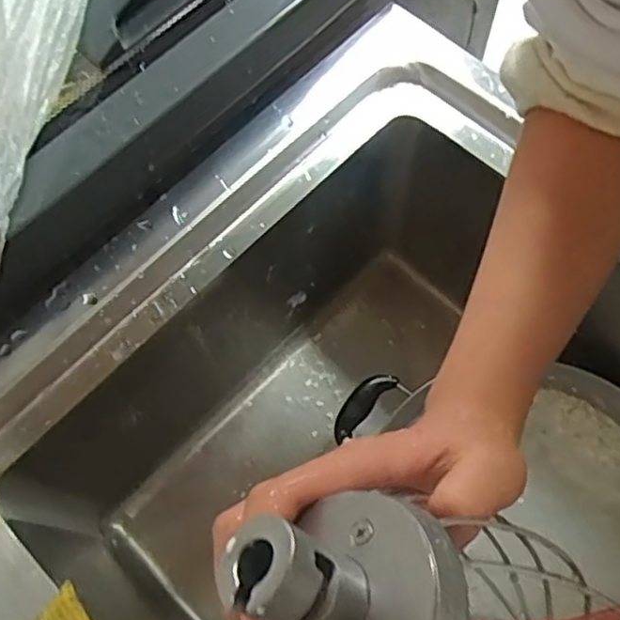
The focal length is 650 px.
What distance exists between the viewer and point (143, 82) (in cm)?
45.4

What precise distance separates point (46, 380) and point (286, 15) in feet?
1.013

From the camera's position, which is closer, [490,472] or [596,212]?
[490,472]

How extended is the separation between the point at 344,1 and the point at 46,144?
0.840ft

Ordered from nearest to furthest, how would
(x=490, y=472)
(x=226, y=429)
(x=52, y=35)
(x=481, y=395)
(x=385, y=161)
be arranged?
(x=490, y=472) < (x=481, y=395) < (x=52, y=35) < (x=385, y=161) < (x=226, y=429)

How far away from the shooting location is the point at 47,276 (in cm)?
46.1

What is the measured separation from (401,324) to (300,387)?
0.400 ft

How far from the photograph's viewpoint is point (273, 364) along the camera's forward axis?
648mm

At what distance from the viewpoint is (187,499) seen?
60.1 centimetres

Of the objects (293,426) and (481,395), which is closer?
(481,395)

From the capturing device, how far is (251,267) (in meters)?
0.490

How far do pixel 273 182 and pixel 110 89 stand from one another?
0.130m

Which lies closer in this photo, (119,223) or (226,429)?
(119,223)

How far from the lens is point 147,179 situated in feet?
1.561

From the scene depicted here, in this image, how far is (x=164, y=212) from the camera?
1.536 feet

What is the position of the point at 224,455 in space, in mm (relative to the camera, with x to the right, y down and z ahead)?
(-82, 139, 617)

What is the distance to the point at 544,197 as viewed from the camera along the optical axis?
0.985ft

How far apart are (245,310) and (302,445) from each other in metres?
0.158

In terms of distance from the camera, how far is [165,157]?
18.77 inches

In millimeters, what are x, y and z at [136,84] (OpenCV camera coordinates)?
(-120, -155, 454)

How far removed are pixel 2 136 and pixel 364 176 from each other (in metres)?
0.267

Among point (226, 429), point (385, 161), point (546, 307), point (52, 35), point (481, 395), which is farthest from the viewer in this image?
point (226, 429)

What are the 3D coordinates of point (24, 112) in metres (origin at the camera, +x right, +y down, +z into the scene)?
(-0.182, -0.126, 0.418)
